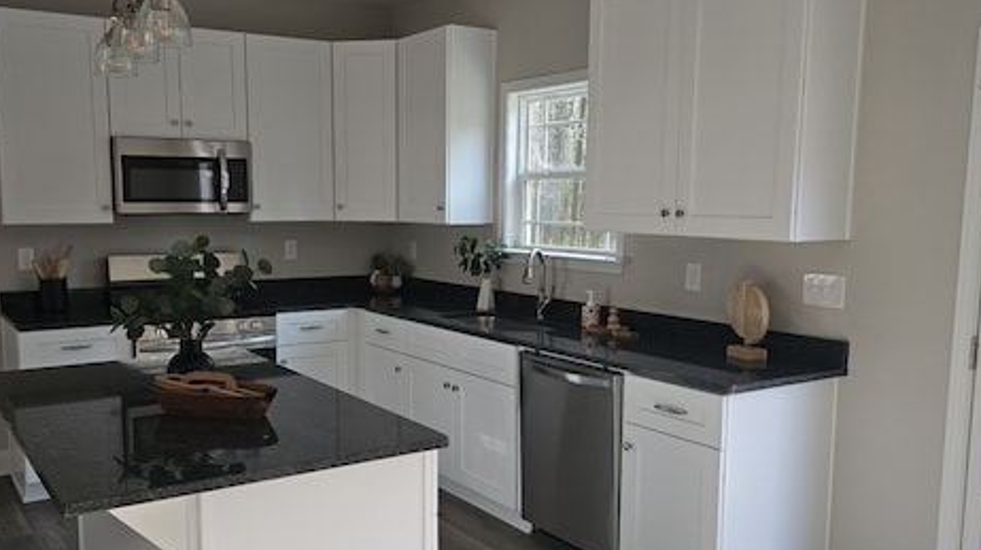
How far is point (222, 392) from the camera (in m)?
2.289
